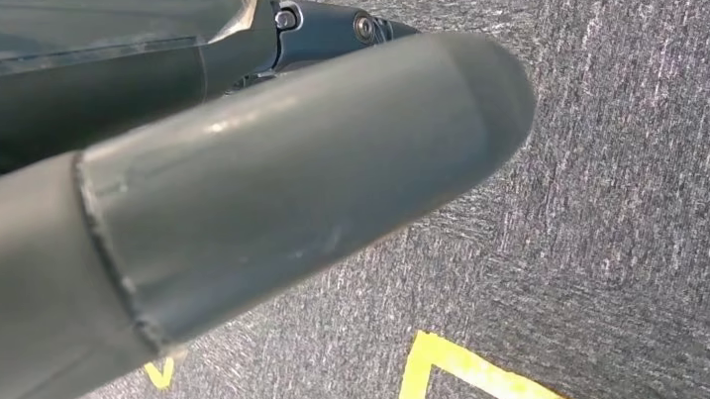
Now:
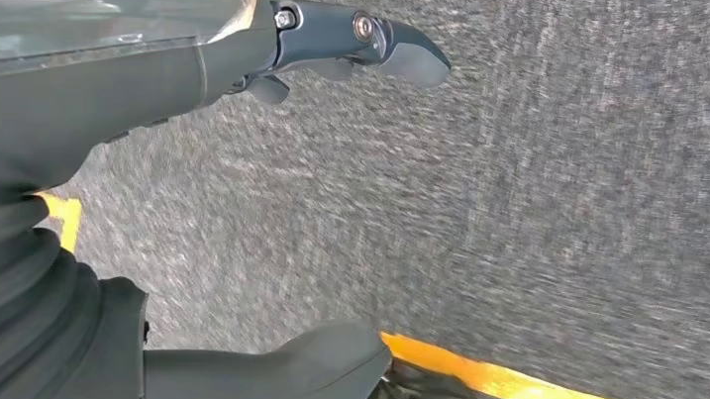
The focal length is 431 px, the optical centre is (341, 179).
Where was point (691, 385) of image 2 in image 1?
out of view
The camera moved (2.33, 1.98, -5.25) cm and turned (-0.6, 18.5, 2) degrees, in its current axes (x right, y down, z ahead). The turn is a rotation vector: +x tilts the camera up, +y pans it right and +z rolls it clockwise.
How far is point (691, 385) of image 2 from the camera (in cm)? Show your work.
In image 1: out of view, so can't triangulate
Estimated depth ≈ 47.8 cm
